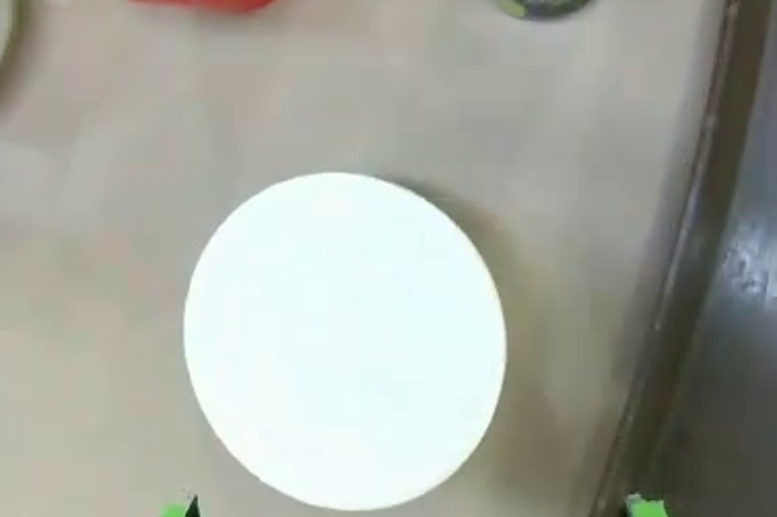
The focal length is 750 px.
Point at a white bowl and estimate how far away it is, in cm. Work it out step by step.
Location: (345, 340)
Edge pixels: (345, 174), (345, 509)
Apparent size = 509 - 174 = 335 px
Physical size ≈ 11.3 cm
Distance = focal length * physical size / apparent size = 750 * 11.3 / 335 = 25.3 cm
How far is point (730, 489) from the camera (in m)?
0.260
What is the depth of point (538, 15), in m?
0.252
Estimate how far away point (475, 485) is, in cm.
28.9
